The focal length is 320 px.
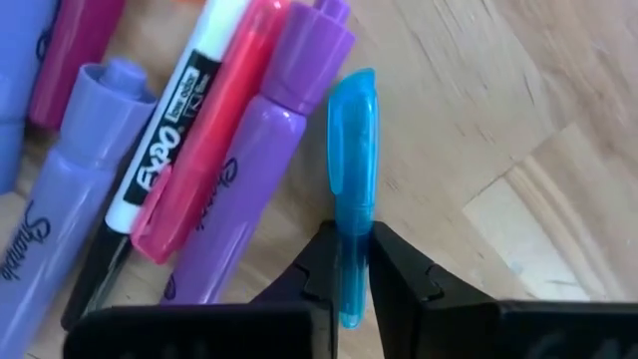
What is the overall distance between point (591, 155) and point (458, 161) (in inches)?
1.70

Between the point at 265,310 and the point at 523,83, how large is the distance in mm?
98

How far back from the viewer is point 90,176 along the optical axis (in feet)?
0.291

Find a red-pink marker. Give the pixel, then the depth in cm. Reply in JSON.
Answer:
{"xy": [213, 130], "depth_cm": 8.4}

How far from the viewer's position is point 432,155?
10.2 centimetres

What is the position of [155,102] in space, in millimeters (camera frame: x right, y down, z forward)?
(-45, -21, 85)

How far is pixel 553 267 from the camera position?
0.382 ft

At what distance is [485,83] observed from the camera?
0.095 metres

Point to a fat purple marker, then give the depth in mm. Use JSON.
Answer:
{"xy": [265, 171], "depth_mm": 83}

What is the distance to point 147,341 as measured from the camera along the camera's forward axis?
0.119 ft

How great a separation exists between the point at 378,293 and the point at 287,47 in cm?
6.6

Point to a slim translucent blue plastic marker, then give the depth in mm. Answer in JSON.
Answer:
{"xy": [355, 150], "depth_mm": 88}

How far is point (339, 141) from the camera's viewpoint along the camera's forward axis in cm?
8.8

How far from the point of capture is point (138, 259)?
0.112 meters

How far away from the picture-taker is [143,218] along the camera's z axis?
92 mm

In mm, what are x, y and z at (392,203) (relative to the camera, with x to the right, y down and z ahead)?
(22, 8, 107)

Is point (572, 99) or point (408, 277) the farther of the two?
point (572, 99)

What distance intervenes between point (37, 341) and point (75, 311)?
4.4cm

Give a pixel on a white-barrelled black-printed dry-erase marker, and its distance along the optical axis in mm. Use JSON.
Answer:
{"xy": [164, 150], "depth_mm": 86}

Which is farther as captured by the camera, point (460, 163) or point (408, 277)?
point (460, 163)
